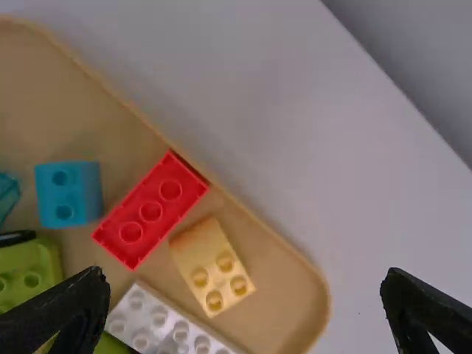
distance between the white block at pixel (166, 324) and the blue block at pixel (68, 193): 95mm
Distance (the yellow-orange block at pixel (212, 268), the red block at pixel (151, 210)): 50mm
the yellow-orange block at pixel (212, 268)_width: 34mm
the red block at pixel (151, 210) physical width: 32mm
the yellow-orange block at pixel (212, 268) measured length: 53mm
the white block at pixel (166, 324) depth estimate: 173mm
